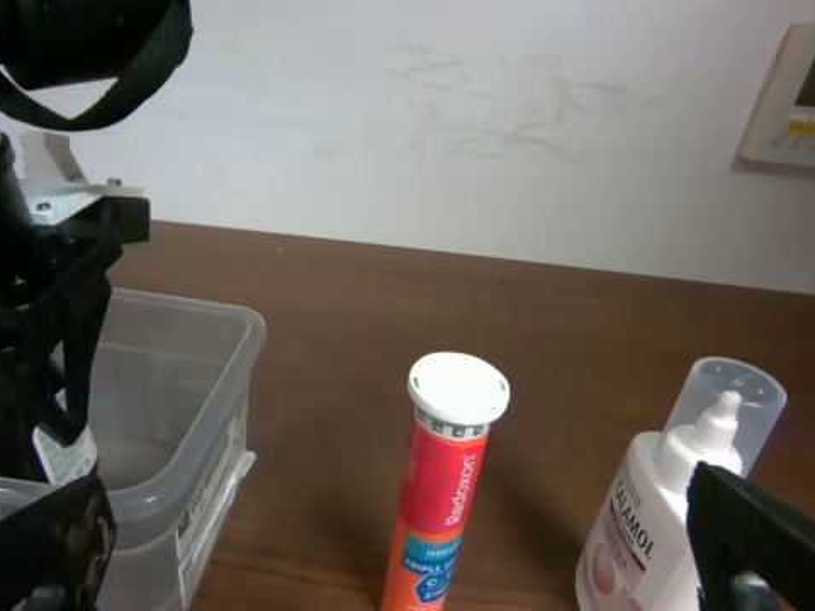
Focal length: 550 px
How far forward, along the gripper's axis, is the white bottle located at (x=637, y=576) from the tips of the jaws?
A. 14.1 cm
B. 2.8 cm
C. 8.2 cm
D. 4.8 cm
C.
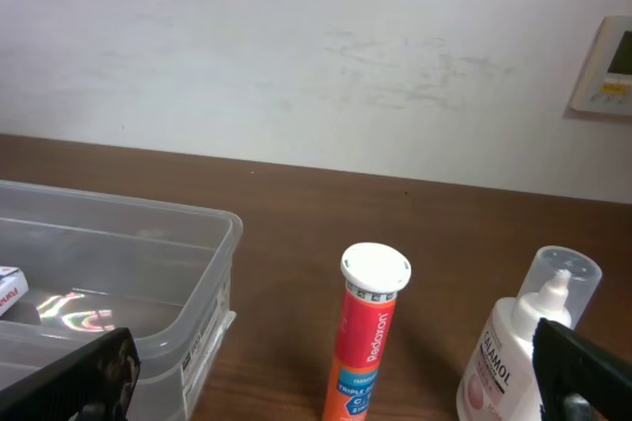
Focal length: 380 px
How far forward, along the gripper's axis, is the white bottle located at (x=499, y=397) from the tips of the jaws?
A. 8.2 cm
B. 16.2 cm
A.
